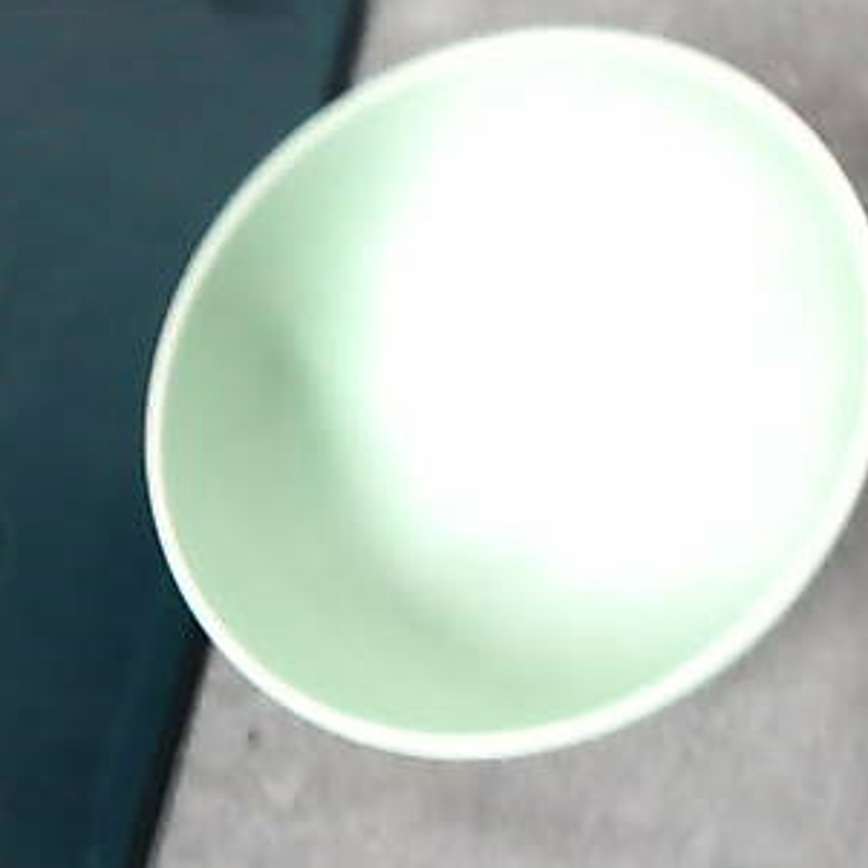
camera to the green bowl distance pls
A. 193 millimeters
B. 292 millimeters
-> B
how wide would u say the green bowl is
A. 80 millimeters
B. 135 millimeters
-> B
